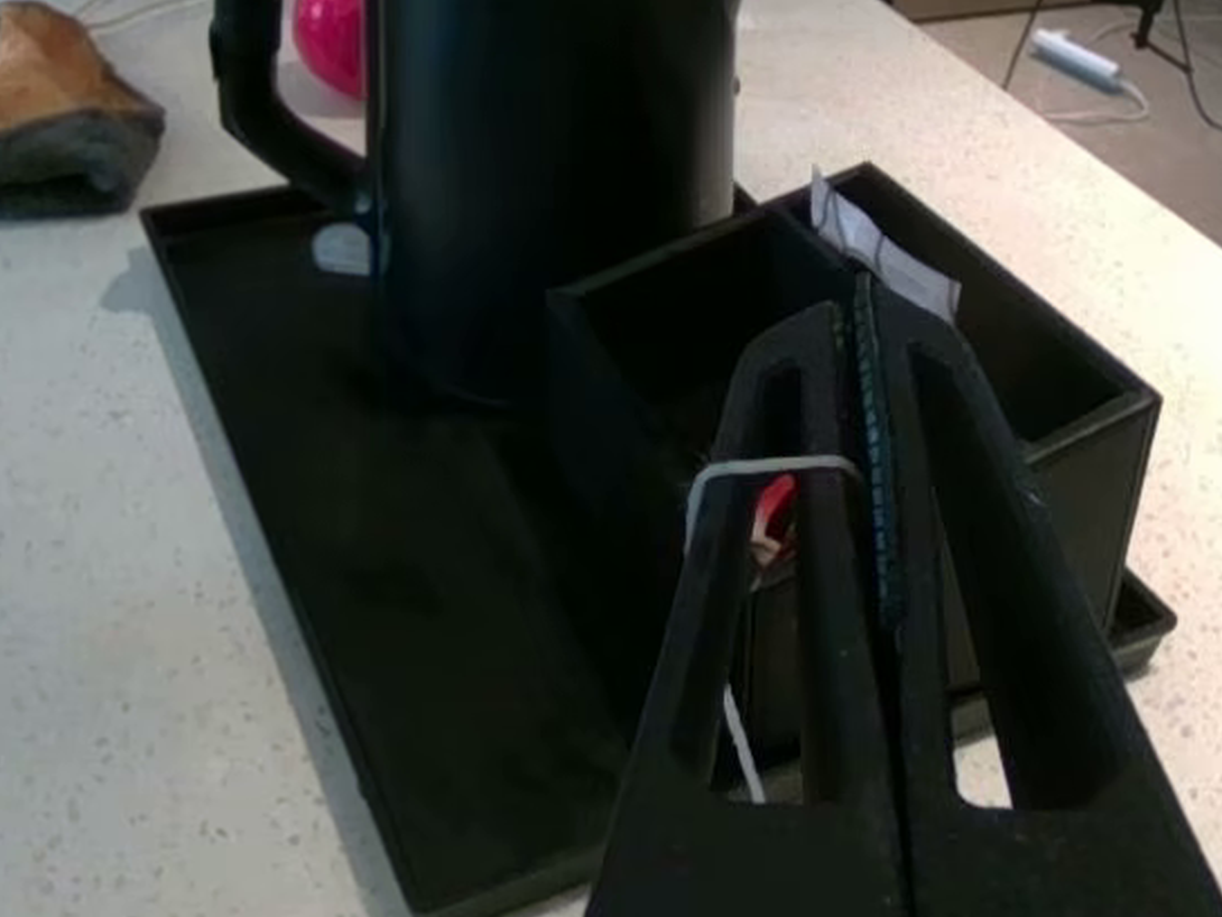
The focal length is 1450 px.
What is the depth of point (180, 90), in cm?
71.6
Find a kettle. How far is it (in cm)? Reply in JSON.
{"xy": [552, 59], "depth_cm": 45.0}
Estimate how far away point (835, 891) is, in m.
0.075
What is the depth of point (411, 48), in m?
0.465
